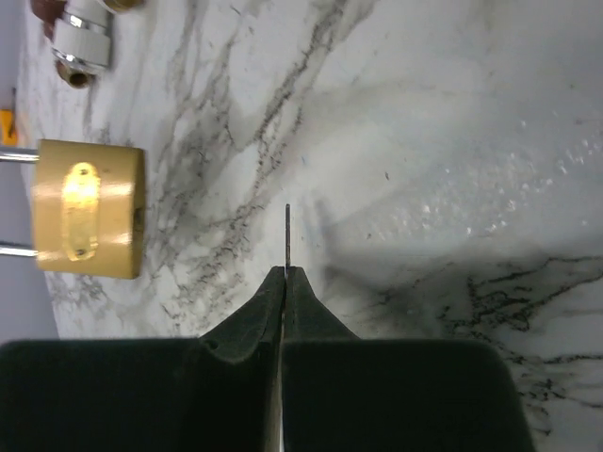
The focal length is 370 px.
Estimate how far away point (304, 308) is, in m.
0.098
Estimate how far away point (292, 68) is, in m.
0.158
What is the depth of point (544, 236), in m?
0.100
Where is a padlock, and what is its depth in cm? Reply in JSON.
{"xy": [89, 207], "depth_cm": 16.4}
